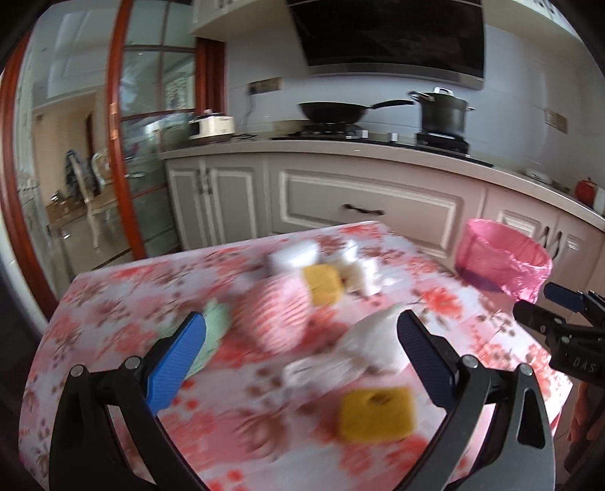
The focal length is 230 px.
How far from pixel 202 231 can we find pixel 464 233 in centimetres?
118.4

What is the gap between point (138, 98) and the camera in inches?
36.64

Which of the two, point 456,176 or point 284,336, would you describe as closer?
point 284,336

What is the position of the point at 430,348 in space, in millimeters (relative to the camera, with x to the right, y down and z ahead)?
(53, 41, 78)

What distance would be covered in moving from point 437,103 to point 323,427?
0.918 meters

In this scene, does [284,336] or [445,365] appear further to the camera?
[284,336]

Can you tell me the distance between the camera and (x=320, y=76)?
3.412ft

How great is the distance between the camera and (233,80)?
1.289 meters

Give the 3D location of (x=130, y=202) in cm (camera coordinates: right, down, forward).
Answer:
(-100.2, -27.3, 108.5)

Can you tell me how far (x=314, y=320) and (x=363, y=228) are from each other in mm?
329

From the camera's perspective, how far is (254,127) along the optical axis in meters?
1.380

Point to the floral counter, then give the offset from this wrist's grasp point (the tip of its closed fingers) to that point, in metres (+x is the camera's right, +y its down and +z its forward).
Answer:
(113, 302), offset (-0.333, 0.060, 0.175)

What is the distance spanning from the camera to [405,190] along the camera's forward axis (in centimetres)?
62.0

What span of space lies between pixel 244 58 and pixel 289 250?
1589 millimetres

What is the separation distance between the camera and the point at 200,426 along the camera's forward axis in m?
0.162

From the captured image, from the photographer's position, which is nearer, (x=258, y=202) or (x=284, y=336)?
(x=284, y=336)

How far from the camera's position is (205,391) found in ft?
0.655

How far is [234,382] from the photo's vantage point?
0.702ft
